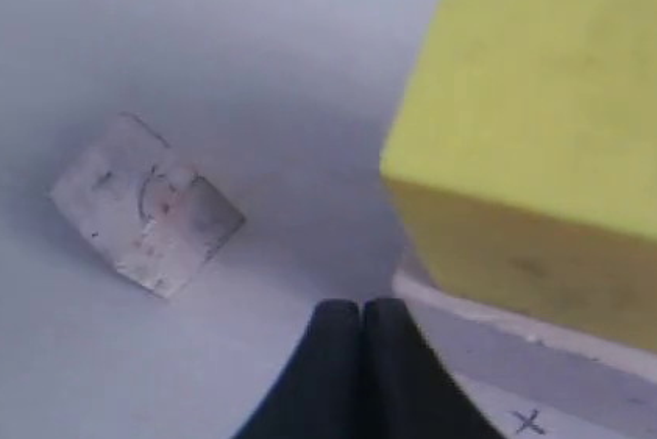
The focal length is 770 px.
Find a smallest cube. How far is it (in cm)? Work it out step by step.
Position in the image: (130, 192)
Endpoints: (85, 151), (202, 263)
Size in pixels = √((202 - 85)² + (263 - 151)²) = 162 px
Physical size ≈ 5.5 cm
Distance = focal length · physical size / size in pixels = 770 · 5.5 / 162 = 26.1 cm
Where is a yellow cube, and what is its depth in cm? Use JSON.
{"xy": [620, 153], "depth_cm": 10.3}
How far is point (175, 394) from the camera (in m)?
0.255
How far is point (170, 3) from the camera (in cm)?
33.3
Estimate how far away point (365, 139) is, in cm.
27.9
